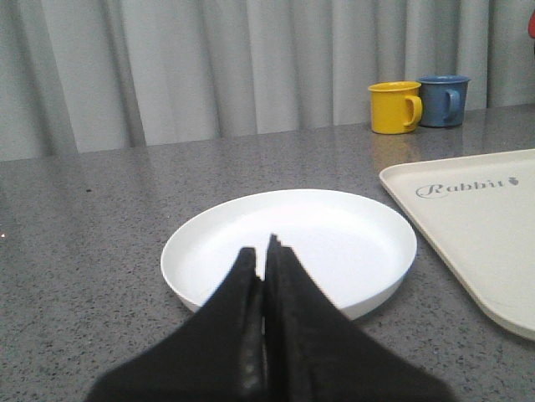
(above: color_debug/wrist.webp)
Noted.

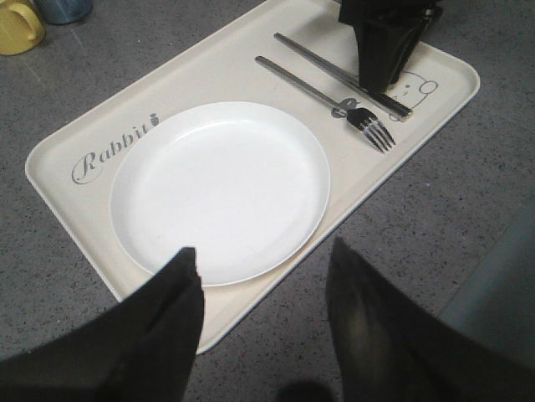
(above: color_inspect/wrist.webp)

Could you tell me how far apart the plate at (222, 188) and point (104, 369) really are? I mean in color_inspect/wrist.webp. Roughly 297 millimetres
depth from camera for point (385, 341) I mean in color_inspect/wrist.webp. Roughly 81 millimetres
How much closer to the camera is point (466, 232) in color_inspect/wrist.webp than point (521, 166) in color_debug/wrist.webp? 120 millimetres
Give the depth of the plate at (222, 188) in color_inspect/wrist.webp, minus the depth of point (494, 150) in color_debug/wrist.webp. -147 millimetres
